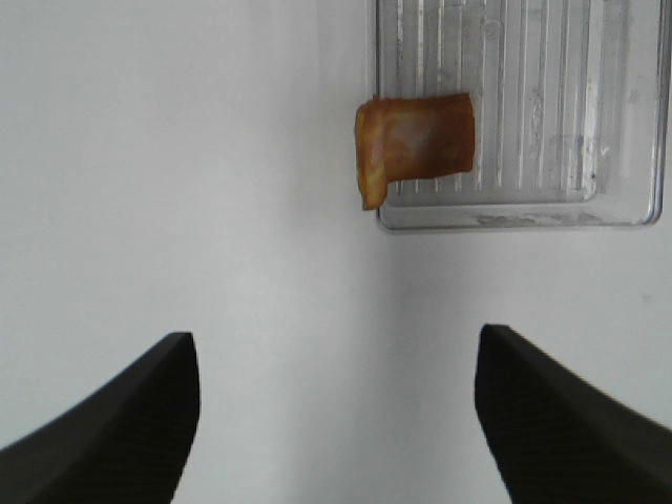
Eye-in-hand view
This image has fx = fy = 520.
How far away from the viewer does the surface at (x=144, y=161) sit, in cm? 28.6 cm
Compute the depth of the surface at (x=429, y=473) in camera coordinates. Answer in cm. 31.0 cm
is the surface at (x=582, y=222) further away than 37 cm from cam no
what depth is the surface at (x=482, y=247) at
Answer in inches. 11.6 in
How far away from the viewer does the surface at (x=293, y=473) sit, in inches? 12.2 in
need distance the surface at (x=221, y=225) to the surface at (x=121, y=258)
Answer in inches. 2.3 in
